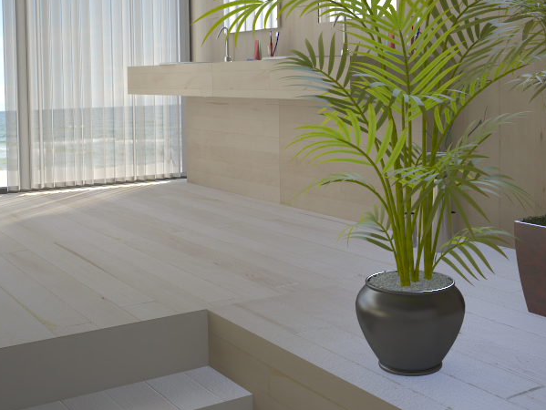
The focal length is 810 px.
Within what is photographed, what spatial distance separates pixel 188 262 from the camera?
311 cm

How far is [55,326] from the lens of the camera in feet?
7.76

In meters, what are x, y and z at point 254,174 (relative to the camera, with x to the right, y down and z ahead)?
(-0.10, -0.18, 4.68)

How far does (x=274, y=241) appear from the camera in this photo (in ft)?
11.3

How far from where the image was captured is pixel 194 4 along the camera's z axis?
5465 mm

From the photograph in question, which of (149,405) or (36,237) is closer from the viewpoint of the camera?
(149,405)

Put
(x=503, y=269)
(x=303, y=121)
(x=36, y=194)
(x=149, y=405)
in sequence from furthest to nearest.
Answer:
(x=36, y=194) → (x=303, y=121) → (x=503, y=269) → (x=149, y=405)

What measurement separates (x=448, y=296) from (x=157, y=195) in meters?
3.26

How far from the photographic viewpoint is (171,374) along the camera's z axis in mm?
2453

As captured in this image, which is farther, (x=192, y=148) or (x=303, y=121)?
(x=192, y=148)

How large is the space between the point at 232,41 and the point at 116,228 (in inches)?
67.1

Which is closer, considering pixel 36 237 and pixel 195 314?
pixel 195 314

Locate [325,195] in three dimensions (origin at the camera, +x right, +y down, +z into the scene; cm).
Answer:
(27, -5, 407)

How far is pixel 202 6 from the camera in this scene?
211 inches

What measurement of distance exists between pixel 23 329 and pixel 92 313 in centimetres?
21

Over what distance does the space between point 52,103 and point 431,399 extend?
12.7ft

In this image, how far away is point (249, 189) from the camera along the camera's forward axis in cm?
475

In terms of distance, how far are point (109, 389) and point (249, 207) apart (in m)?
2.11

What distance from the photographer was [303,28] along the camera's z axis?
14.2ft

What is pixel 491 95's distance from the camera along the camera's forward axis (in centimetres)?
319

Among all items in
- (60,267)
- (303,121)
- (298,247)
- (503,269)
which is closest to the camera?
(503,269)

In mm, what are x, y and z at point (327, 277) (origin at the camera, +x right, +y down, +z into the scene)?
(191, 248, 2827)

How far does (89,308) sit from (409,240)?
3.65 ft
